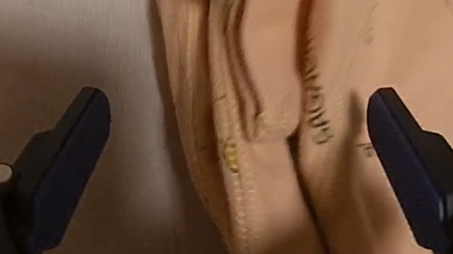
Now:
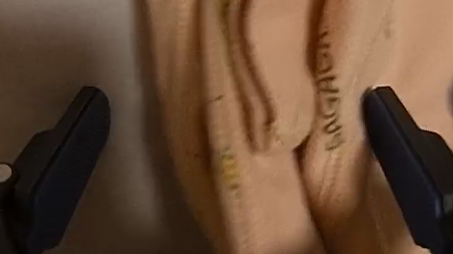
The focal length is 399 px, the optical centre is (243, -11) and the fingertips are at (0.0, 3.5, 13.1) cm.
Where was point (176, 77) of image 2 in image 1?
[186, 82]
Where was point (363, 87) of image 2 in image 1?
[348, 87]
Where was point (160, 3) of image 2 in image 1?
[171, 20]
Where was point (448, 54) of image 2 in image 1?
[435, 57]
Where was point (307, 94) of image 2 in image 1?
[294, 91]
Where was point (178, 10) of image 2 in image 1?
[186, 24]
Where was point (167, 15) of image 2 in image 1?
[177, 29]
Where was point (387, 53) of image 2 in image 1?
[370, 56]
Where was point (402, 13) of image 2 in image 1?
[386, 22]
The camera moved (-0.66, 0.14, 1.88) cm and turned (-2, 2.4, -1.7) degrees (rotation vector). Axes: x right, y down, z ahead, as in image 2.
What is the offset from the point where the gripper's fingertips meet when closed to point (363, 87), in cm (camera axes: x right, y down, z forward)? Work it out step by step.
Same point in image 1: (348, 87)
Lens distortion: small
Corrected for the turn = (348, 87) rotated by (2, -2.4, 1.7) degrees = (327, 74)
Disparity in x = 327 - 363 = -36 px
Pixels from centre = 327 - 243 = 84 px
Depth = (focal length * move right - pixels from centre * move ahead) / disparity = (399 * (-0.66) - 84 * 1.88) / (-36) = (-263.34 - 157.92) / (-36) = -421.26 / (-36) = 11.7 cm
Right of the camera ≈ 3.7 cm
Down from the camera ≈ 3.1 cm
From the fingertips = (right, down, depth) - fingertips = (3.7, 3.1, 11.7) - (0.0, 3.5, 13.1) = (3.7, -0.4, -1.4) cm
Would the fingertips close on that exact spot? maybe
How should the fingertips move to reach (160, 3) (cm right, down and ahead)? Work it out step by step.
Same point in image 1: (171, 20)
Lens distortion: small
Corrected for the turn = (171, 20) rotated by (2, -2.4, 1.7) degrees = (153, 4)
Disparity in x = 153 - 160 = -7 px, too small to triangulate
Depth by eye ≈ 11.7 cm
Right of the camera = (x - centre x) * depth / focal length = (160 - 243) * 11.7 / 399 = -2.4 cm
Down from the camera = (y - centre y) * depth / focal length = (3 - (-11)) * 11.7 / 399 = 0.4 cm
From the fingertips = (right, down, depth) - fingertips = (-2.4, 0.4, 11.7) - (0.0, 3.5, 13.1) = (-2.4, -3.1, -1.4) cm
Would the fingertips close on that exact spot? no
